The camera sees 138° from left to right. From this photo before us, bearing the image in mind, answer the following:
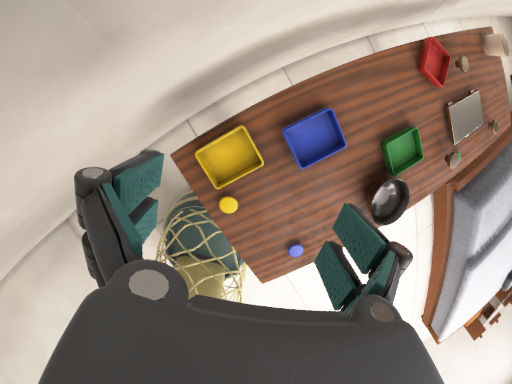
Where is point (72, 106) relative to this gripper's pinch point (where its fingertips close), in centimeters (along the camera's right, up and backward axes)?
(-20.7, 11.3, -3.7)

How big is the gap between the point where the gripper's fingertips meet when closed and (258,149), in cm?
26.6

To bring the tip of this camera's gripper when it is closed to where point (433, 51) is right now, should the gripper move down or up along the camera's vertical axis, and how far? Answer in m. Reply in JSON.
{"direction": "up", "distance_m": 0.341}

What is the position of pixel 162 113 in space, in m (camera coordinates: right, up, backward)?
(-0.278, 0.233, -0.559)

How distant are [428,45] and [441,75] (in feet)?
0.268

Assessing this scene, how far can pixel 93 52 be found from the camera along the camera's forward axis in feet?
0.377

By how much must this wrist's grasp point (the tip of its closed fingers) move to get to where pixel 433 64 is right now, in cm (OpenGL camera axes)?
(41.5, 30.9, -17.5)

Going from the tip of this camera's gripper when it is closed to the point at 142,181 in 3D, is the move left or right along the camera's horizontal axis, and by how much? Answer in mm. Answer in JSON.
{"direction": "left", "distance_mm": 48}

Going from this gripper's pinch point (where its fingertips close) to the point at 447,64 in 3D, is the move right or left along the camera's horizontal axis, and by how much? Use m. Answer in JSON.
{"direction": "right", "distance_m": 0.450}

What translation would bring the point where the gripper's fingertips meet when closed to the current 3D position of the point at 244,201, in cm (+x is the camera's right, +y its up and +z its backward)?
(-1.8, -0.4, -28.8)

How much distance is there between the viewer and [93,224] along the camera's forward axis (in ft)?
0.162

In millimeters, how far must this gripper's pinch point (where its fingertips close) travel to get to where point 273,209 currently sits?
301

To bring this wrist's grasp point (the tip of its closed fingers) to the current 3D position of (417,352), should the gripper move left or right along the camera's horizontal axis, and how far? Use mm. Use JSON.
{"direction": "right", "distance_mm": 42}

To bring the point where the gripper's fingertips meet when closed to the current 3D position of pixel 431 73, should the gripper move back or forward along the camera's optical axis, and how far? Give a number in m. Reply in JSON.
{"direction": "forward", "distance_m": 0.184}

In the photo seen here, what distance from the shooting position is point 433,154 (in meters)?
0.391

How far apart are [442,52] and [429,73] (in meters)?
0.102

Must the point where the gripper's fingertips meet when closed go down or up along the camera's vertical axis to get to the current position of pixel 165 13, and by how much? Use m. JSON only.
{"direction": "up", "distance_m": 0.174}

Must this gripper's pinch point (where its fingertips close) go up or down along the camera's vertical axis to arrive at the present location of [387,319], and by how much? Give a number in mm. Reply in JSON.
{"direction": "down", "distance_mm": 18}

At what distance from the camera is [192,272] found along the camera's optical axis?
1034mm

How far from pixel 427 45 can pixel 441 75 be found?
0.268 feet
